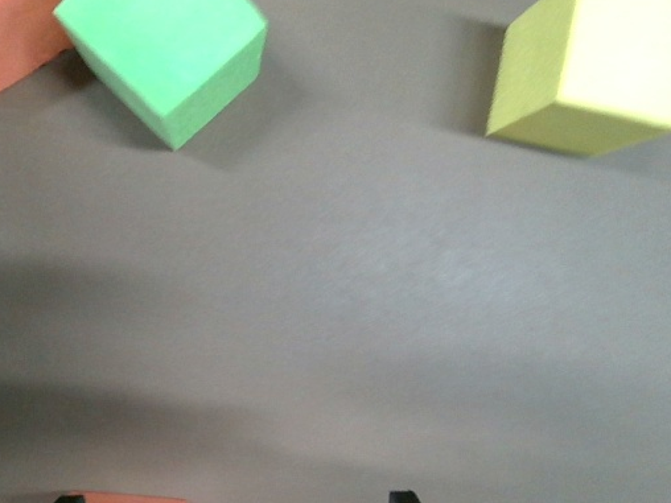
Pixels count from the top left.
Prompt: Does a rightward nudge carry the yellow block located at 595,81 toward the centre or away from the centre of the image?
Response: away from the centre

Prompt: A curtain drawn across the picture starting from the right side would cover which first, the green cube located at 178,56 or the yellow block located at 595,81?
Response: the yellow block

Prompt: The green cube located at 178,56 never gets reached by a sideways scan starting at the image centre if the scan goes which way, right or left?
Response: right

